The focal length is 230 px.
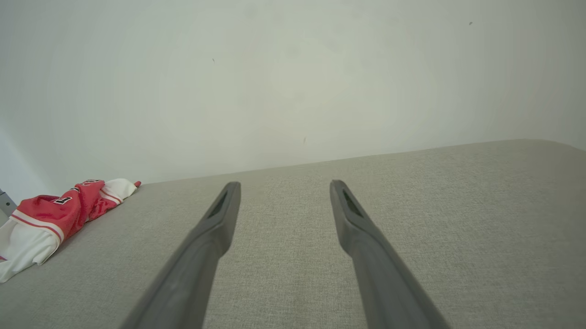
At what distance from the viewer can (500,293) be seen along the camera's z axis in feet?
0.555

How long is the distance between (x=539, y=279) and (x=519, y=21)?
529 mm

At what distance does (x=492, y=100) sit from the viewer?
0.486 m

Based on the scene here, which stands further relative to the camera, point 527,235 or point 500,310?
point 527,235

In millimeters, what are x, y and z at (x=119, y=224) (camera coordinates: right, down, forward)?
(-311, 76, 393)

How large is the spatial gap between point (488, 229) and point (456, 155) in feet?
0.632

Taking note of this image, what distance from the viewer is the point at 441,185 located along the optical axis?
11.65 inches

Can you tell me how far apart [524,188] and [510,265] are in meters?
0.136

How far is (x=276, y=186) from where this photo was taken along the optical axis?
15.40 inches

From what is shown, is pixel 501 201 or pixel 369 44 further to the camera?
pixel 369 44

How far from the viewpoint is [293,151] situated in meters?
0.633

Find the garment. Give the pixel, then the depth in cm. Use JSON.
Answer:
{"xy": [51, 214], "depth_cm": 38.9}

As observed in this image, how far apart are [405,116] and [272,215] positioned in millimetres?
424

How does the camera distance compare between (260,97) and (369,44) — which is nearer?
(369,44)

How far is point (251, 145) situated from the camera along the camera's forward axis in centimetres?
64.8

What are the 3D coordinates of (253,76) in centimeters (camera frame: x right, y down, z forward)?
(-10.0, -26.3, 55.8)

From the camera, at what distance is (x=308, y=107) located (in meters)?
0.569

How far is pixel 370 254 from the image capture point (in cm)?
7.3
